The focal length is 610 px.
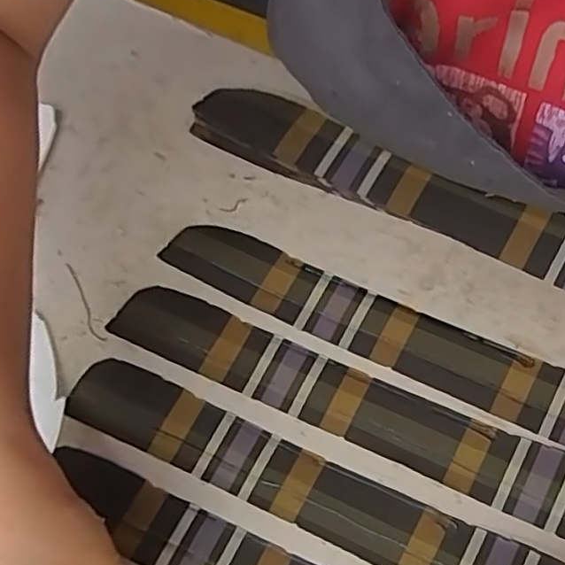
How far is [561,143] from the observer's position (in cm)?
21.3

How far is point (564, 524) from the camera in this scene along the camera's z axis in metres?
0.251

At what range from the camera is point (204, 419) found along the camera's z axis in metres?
0.318

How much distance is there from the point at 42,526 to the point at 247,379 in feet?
0.379

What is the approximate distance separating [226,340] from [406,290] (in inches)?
3.85

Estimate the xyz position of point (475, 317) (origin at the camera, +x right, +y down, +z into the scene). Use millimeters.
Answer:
(100, 18, 305)

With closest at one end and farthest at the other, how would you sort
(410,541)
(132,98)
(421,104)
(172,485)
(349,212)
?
(421,104)
(410,541)
(172,485)
(349,212)
(132,98)

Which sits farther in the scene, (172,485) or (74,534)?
(172,485)

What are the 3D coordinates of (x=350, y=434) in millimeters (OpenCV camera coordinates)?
(34, 76, 296)

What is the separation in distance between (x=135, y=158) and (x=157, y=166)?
0.049 ft

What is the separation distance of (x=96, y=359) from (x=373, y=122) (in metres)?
0.187

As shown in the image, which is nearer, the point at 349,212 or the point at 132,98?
the point at 349,212

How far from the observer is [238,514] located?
29.2 centimetres

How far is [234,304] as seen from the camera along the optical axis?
1.103ft

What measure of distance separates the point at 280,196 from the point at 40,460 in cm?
18.2

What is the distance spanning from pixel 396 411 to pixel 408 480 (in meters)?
0.035

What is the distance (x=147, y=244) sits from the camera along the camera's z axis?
36.6 cm

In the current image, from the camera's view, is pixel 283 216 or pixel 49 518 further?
pixel 283 216

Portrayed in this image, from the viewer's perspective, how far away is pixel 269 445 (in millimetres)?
303

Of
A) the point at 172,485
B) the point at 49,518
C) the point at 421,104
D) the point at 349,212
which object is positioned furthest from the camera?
the point at 349,212

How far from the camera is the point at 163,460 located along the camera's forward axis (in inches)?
12.35

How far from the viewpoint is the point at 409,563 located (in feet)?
0.866

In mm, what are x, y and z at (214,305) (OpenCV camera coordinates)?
(-33, 15, 342)
